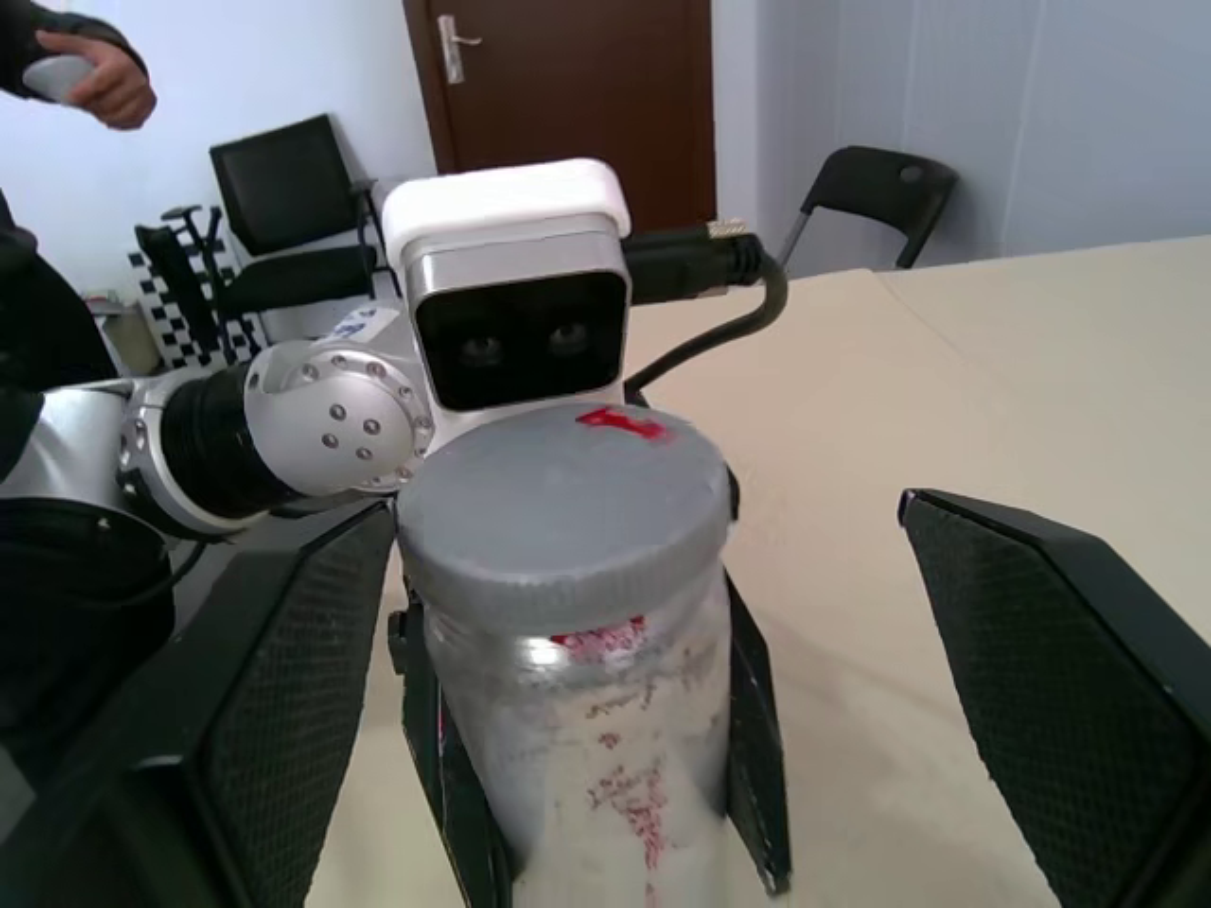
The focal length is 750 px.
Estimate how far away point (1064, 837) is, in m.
0.069
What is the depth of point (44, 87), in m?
0.797
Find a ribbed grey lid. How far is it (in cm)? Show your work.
Position in the image: (561, 519)
Edges: (402, 539), (727, 498)
Span in the image = sqrt((727 - 402)^2 + (539 - 498)^2) = 328 px
Real span: about 4.3 cm
Depth = focal length * real span / span in the image = 750 * 4.3 / 328 = 9.8 cm
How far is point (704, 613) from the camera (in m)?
0.101
